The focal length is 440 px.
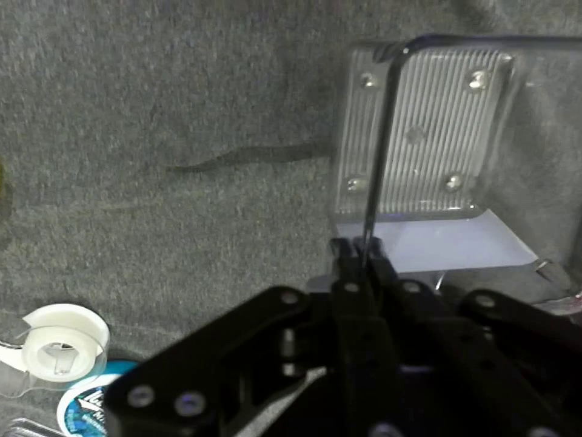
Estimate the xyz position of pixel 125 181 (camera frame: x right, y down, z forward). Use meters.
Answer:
(-0.098, -0.022, 0.260)

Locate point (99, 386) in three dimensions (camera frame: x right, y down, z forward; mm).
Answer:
(-136, 119, 311)

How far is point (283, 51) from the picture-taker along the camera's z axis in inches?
9.52

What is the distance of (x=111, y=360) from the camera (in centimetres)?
32.0

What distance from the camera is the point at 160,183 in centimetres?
26.5

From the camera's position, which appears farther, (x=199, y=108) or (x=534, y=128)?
(x=534, y=128)

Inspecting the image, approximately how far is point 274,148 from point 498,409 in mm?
210

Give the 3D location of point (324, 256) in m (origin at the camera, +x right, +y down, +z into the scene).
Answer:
(0.023, 0.026, 0.310)

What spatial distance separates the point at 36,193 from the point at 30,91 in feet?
0.193

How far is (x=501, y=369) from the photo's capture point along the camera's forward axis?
0.290ft

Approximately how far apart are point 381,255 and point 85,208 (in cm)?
19.2

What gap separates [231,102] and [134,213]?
91mm

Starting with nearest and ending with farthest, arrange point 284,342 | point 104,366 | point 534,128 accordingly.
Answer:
point 284,342, point 534,128, point 104,366

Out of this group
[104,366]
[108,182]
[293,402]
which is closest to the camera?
[293,402]

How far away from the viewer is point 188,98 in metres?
0.245

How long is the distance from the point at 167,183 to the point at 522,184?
9.06 inches

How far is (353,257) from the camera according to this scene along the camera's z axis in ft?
0.493

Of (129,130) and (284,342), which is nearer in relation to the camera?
(284,342)

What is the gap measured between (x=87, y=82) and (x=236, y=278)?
0.152m

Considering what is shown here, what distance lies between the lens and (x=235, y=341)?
3.94 inches

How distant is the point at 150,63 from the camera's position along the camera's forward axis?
0.765ft

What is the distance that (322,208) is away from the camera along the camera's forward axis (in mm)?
293

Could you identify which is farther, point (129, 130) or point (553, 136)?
point (553, 136)
